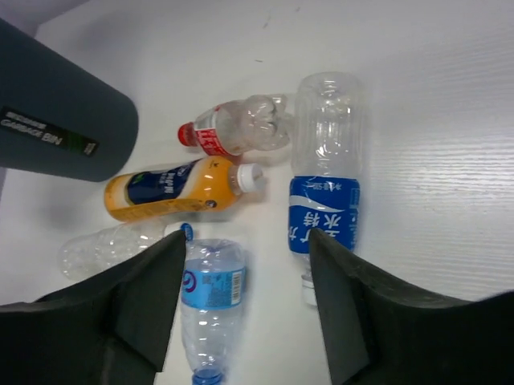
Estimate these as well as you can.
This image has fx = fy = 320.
Sideways bump of the orange bottle seen at (207, 184) with the gripper: leading edge is left or right, camera view? left
To shift the view from the blue-labelled bottle seen at (329, 107) toward the orange bottle seen at (207, 184), should the camera pan left or right? left
